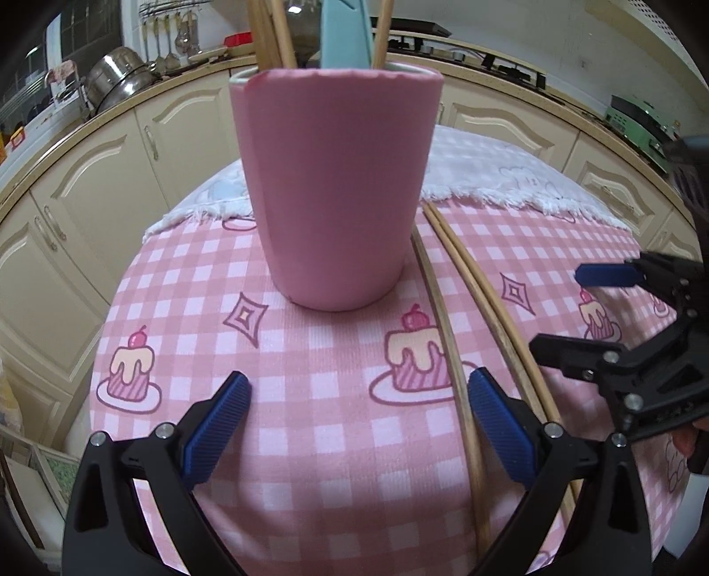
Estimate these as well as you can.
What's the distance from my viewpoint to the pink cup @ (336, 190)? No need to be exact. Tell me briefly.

8 cm or so.

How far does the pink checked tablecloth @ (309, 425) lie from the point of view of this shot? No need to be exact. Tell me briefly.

Looks like 10 cm.

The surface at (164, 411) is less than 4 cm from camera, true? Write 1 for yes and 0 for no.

0

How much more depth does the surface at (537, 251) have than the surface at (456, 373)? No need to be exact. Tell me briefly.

Around 6 cm deeper.

